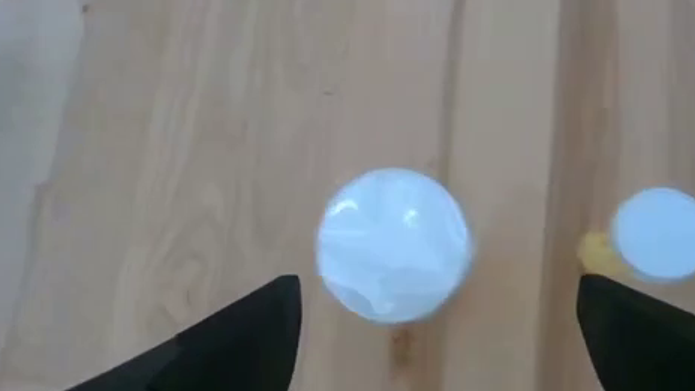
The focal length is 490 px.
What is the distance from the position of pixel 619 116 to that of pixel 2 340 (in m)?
0.30

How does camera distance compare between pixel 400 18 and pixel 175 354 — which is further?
pixel 400 18

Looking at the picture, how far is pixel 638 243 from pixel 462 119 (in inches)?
3.92

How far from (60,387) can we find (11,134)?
127 millimetres

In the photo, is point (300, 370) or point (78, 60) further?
point (78, 60)

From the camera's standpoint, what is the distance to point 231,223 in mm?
225

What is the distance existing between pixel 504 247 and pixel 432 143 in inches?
2.17

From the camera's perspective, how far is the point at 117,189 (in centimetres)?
24.1

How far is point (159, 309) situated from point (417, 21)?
175mm

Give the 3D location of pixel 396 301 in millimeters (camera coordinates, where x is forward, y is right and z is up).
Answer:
(136, 14, -30)

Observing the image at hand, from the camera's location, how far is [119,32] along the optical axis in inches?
10.18

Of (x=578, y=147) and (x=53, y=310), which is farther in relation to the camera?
(x=53, y=310)

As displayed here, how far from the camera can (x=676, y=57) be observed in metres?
0.20

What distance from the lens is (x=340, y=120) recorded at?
0.22m

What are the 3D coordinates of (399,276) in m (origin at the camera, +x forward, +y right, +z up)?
(0.138, 0.015, -0.023)

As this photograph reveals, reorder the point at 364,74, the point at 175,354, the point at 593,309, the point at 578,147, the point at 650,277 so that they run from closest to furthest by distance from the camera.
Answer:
the point at 175,354 < the point at 593,309 < the point at 650,277 < the point at 578,147 < the point at 364,74

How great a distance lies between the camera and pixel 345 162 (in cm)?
21.9

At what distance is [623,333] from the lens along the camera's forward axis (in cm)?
8.3

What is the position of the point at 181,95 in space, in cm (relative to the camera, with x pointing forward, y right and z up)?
(24.4, -7.9, 4.8)

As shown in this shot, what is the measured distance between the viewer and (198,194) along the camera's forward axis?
232 millimetres

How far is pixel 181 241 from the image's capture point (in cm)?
22.9

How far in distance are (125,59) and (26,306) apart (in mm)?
127

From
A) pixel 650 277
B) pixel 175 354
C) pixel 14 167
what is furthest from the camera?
pixel 14 167
